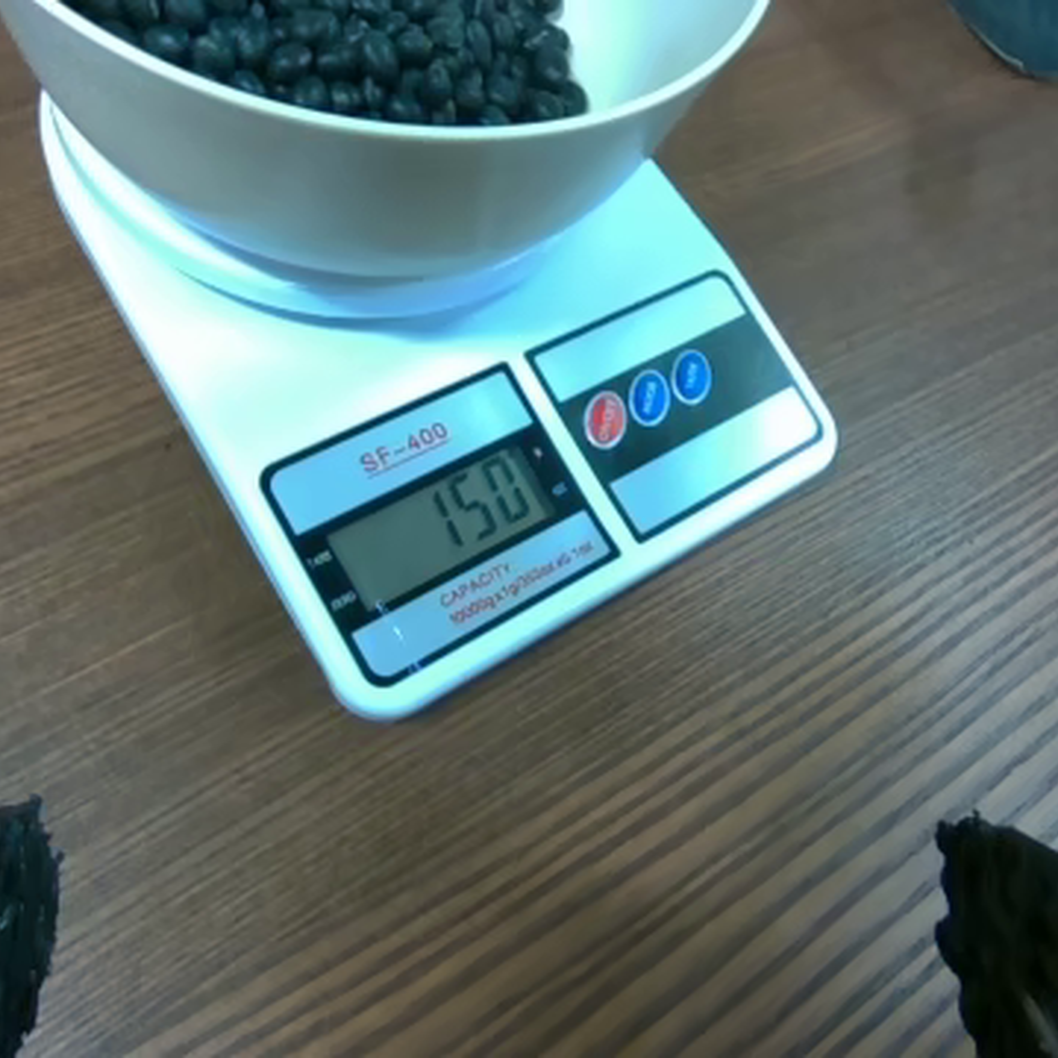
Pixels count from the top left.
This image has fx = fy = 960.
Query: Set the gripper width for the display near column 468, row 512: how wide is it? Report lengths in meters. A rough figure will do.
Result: 0.02m.
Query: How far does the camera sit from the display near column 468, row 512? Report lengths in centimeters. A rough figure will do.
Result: 22cm.
